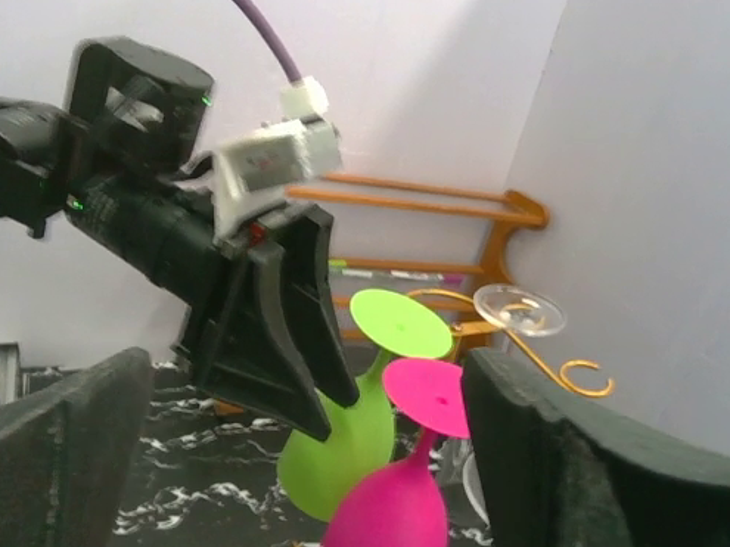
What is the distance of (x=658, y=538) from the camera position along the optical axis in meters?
0.07

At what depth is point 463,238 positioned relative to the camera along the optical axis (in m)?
1.01

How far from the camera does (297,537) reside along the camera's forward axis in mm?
616

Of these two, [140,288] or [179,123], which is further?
[140,288]

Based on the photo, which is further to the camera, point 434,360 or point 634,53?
point 634,53

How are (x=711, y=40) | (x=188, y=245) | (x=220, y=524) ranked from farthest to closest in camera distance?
(x=711, y=40) > (x=220, y=524) > (x=188, y=245)

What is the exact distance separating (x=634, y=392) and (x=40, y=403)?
82.7 centimetres

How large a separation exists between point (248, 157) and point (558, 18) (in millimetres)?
780

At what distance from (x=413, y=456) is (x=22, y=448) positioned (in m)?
0.30

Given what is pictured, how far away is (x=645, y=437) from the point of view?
8.8 centimetres

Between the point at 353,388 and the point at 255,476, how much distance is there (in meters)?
0.38

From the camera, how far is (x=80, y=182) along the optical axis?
0.30 meters

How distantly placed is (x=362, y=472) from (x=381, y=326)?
112mm

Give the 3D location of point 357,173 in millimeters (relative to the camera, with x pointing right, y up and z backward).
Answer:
(-12, 149, -871)

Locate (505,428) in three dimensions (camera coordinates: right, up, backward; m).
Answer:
(0.028, -0.031, -0.118)

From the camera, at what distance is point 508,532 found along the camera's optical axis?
11.6 centimetres

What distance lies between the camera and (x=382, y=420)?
417 mm

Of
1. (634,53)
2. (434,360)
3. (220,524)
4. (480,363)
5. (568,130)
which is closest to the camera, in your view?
(480,363)

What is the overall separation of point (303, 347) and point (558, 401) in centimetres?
25.6

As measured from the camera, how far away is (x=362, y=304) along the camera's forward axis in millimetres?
401

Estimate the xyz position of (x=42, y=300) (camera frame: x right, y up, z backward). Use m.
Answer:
(-0.437, -0.036, -0.761)

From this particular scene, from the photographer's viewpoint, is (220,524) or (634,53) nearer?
(220,524)

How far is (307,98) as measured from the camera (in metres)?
0.27
